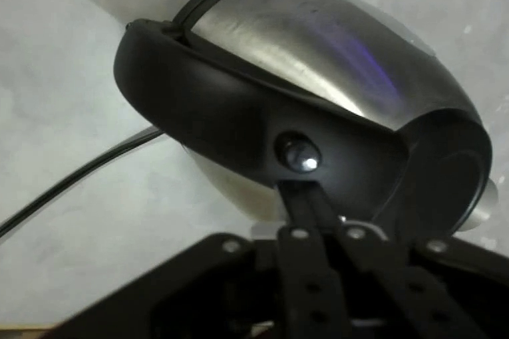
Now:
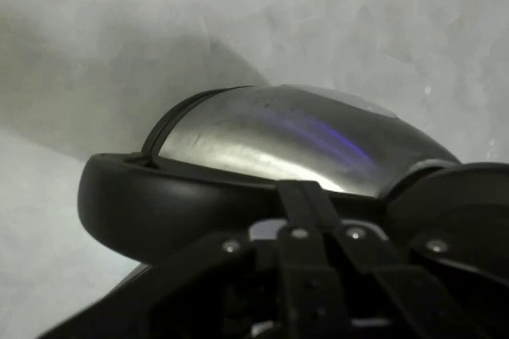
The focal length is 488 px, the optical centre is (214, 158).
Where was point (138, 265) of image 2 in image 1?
[144, 129]
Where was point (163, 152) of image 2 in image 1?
[196, 29]
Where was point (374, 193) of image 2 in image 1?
[394, 127]
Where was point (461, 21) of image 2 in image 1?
out of view
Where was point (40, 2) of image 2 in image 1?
out of view
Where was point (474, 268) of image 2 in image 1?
on the gripper
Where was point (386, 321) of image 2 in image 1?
on the gripper
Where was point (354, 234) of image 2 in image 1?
on the gripper
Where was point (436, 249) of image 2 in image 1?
on the gripper
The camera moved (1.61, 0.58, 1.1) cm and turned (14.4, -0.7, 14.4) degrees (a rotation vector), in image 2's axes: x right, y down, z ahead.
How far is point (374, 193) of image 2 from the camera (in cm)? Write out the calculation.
Match in image 1: (394, 127)
Lens distortion: small
Without the rotation = (394, 127) rotated by (-14.4, 0.7, -14.4) degrees = (403, 204)
Parallax in x = 403 - 374 = 29 px
Pixels from centre = 403 - 214 = 189 px
Depth = (focal length * move right - pixels from centre * move ahead) / parallax = (488 * 1.61 - 189 * 1.1) / 29 = (785.68 - 207.9) / 29 = 577.78 / 29 = 19.9 cm
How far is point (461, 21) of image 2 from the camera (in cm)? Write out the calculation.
Match in image 1: out of view, so can't triangulate
Depth ~ 48.6 cm
